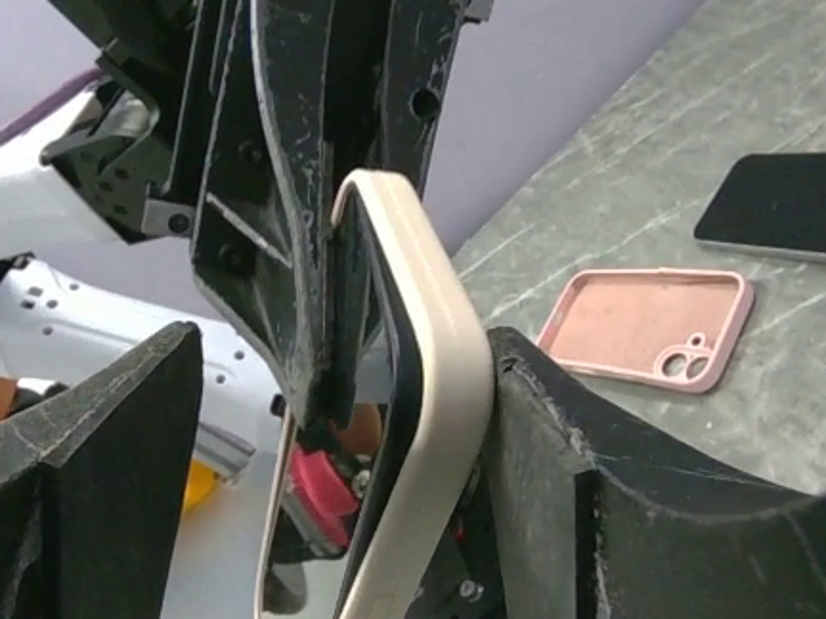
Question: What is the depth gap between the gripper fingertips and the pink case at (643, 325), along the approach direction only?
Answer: Still 21.3 centimeters.

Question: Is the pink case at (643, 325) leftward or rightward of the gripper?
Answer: The pink case at (643, 325)? right.

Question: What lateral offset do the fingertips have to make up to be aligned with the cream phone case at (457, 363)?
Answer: Something like 1.8 centimeters to the right.

